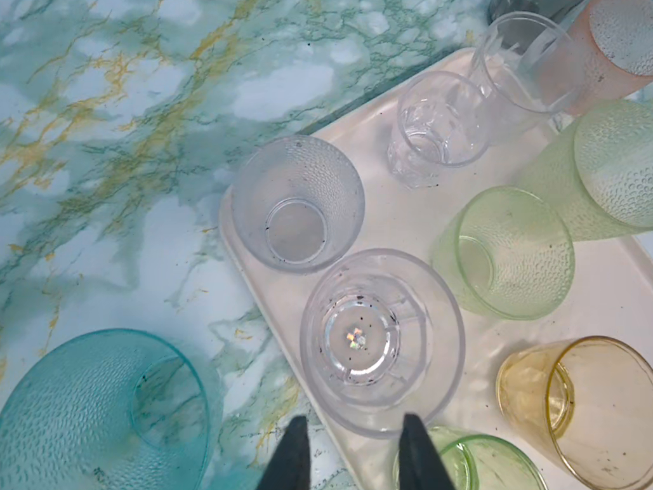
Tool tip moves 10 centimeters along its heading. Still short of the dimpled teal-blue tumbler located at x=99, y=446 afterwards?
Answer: no
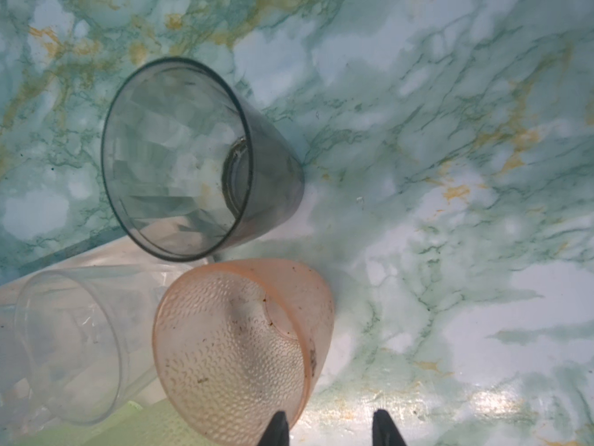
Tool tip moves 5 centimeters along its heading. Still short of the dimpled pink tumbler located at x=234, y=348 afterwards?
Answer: yes
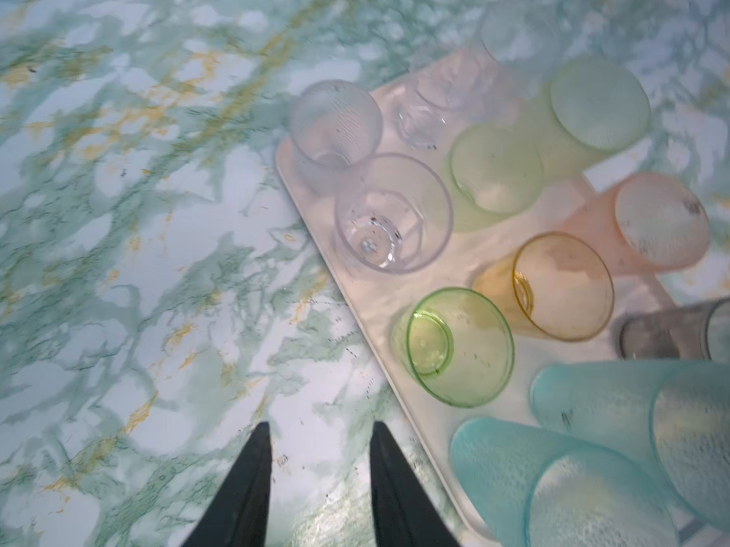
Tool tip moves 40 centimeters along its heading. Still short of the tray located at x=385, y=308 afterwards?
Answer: no
